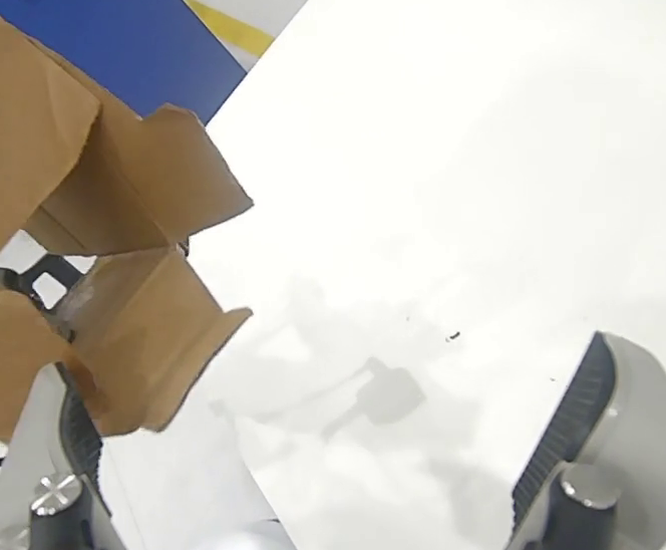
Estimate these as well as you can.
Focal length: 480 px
Operator: How far is point (239, 225) from me, looking through this camera (inches)?
Robot: 22.0 in
Operator: How far from the camera would you say point (151, 534) is (inches)?
Robot: 48.0 in
Operator: What is the depth value of point (537, 105) (inches)?
Robot: 17.2 in
Operator: Distance of point (649, 29) relative to point (229, 469) (inches)?
Robot: 47.4 in
Operator: Between point (113, 324) and point (239, 225), what's the distance (inches)?
Robot: 16.2 in
Operator: How far is point (151, 534) away from point (452, 478) (inches)?
Robot: 47.2 in
